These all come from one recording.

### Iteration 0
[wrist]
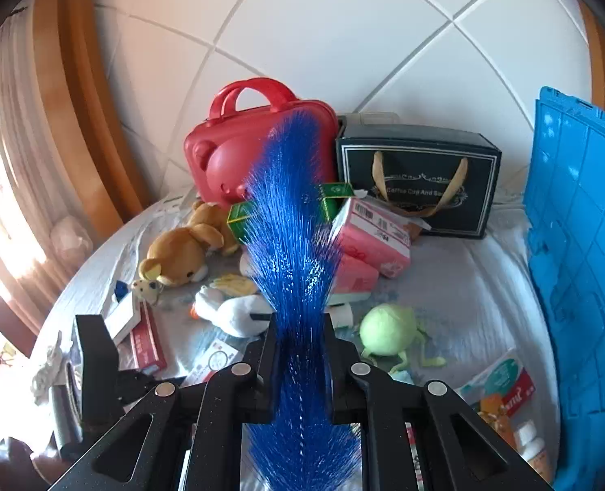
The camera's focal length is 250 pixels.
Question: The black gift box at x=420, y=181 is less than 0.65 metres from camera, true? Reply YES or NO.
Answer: YES

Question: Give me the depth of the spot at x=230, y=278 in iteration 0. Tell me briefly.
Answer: About 0.401 metres.


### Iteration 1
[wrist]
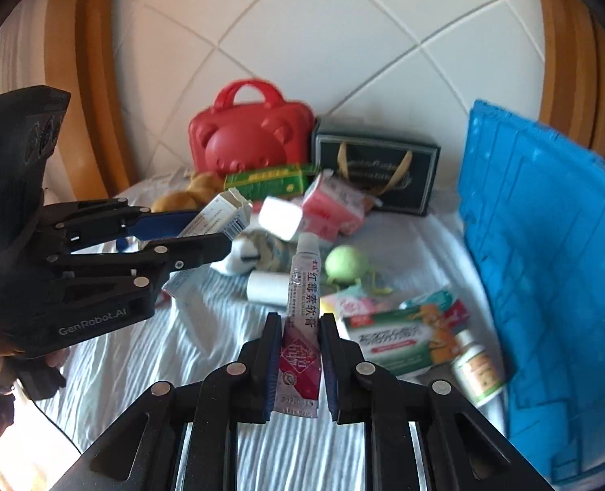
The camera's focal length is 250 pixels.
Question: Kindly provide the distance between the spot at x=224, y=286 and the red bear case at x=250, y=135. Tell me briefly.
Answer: Around 0.315 metres.

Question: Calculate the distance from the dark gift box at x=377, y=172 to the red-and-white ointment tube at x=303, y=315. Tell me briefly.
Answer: 0.467 metres

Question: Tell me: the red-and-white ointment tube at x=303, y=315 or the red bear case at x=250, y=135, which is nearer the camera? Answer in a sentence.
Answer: The closer one is the red-and-white ointment tube.


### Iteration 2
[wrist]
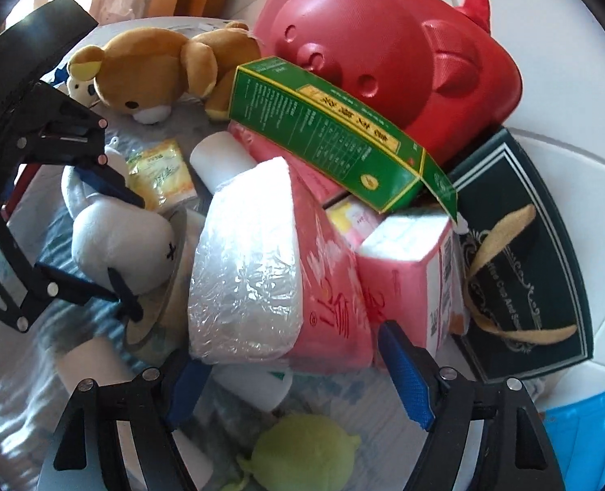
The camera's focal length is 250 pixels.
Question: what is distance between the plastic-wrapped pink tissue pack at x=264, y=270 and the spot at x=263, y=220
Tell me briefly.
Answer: approx 0.021 metres

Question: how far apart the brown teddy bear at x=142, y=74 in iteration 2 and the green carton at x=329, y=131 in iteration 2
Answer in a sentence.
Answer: I get 0.169 metres.

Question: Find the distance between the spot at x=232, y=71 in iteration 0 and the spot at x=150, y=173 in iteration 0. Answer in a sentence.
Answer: That's roughly 0.522 metres.

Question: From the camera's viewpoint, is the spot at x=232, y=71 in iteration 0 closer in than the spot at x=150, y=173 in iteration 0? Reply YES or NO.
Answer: YES

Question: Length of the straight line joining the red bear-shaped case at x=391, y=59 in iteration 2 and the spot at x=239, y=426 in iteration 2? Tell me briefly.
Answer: Best guess: 0.294 metres.

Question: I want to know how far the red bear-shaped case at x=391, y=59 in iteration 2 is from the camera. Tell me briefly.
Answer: 0.150 metres, roughly.

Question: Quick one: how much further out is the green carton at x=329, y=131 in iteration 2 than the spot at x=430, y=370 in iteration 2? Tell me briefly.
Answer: Around 0.090 metres deeper.

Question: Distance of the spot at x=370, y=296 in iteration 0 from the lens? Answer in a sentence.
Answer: It's 0.349 metres away.

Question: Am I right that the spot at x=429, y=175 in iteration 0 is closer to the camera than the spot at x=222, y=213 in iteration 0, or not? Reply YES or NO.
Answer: YES

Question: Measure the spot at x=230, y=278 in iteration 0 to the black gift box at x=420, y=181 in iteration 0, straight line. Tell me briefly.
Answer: Around 0.347 metres.

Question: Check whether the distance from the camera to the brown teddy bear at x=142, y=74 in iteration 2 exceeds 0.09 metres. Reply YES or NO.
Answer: YES

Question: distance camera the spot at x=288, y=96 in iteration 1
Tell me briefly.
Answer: Roughly 0.653 metres from the viewpoint.

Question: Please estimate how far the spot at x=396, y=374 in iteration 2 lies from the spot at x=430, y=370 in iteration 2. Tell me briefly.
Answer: Around 0.018 metres, point to point.

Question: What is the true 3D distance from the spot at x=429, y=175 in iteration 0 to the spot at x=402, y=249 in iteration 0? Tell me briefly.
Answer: Roughly 0.131 metres in a straight line.

